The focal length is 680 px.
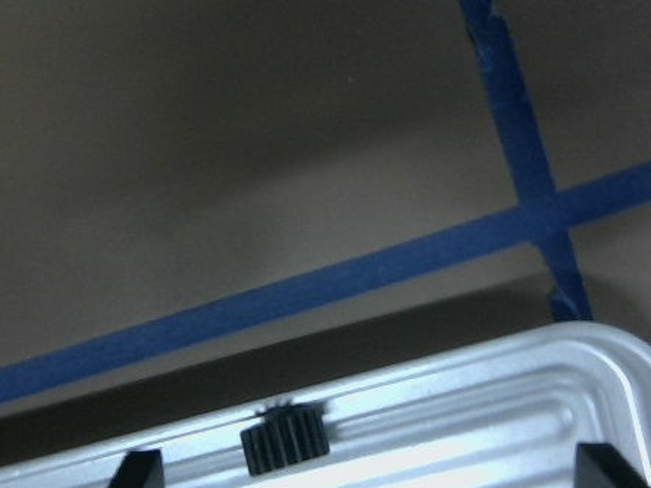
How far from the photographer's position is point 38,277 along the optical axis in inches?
7.47

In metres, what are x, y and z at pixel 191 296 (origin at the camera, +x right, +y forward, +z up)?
(-0.037, 0.189, -0.014)

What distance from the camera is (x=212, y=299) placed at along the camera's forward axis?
7.42 inches

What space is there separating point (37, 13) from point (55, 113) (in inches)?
1.04

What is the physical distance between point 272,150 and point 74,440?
0.331 feet

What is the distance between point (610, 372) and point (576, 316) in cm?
1.6

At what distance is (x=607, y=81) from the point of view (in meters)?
0.174

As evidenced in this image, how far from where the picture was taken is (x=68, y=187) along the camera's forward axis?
0.608ft

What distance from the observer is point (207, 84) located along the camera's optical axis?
17.9 cm

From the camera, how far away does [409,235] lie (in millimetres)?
183

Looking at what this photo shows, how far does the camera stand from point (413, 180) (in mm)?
181

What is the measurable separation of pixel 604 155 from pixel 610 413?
0.224 ft

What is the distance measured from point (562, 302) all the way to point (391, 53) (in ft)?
0.262

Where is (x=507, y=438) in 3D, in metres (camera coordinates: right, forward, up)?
(0.049, 0.188, -0.053)

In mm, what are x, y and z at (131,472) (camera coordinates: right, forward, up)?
(-38, 135, -45)

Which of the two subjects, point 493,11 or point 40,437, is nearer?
point 493,11

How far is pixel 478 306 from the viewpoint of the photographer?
0.185 m

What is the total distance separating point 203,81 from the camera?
17.9 cm

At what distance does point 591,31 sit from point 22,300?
16.9 cm
